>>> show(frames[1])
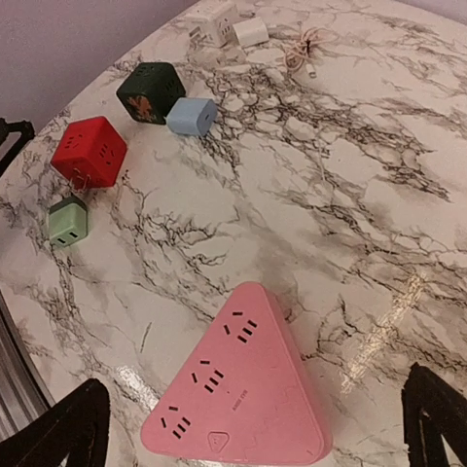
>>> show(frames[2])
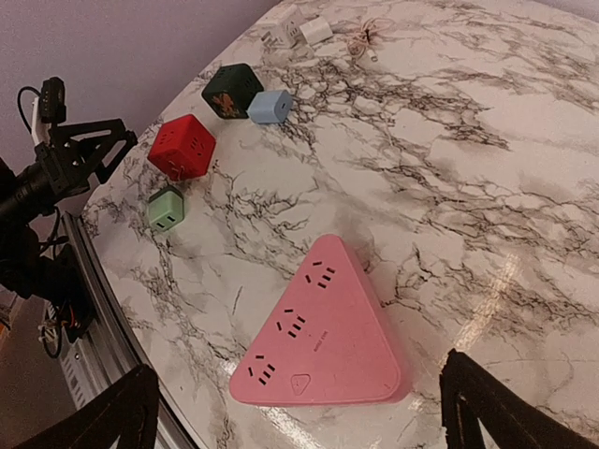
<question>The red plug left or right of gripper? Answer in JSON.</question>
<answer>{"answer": "left"}</answer>
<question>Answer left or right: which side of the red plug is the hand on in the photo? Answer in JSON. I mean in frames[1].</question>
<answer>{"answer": "right"}</answer>
